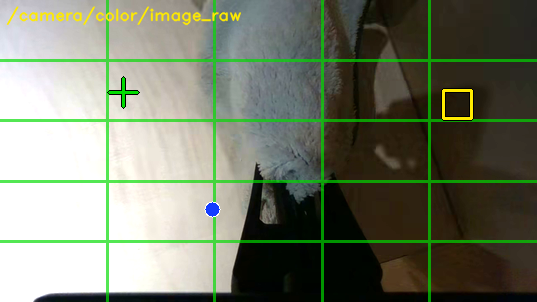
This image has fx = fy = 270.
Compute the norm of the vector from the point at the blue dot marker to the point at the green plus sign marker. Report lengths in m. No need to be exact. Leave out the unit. 0.14
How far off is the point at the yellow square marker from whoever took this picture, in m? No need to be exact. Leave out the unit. 0.17
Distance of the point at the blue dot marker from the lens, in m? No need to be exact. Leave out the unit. 0.25
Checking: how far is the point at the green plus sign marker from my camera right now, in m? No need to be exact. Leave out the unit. 0.25
